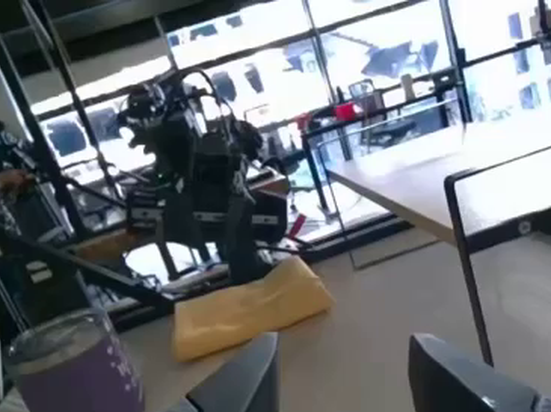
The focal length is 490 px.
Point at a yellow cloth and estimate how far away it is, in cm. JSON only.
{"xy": [224, 317], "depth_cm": 60.7}
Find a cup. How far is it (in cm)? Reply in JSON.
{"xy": [73, 372], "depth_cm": 44.3}
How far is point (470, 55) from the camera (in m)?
4.32
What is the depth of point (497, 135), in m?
0.50
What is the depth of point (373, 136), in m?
4.64
